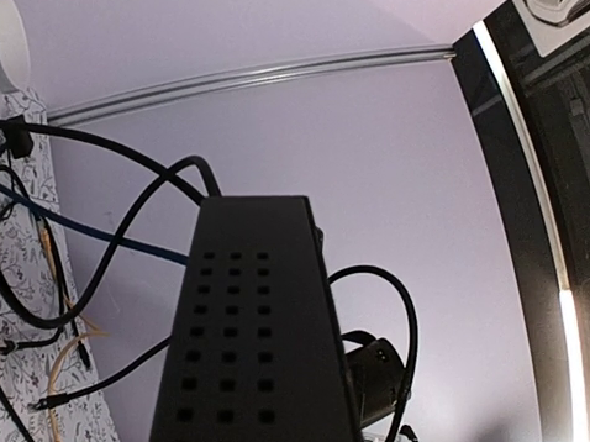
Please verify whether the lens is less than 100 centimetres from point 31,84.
Yes.
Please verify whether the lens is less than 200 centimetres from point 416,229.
Yes.
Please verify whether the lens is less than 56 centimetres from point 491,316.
No.
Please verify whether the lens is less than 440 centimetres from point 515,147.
Yes.
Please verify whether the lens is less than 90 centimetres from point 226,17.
Yes.
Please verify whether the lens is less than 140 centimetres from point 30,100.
Yes.
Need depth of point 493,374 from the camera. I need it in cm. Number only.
88.6
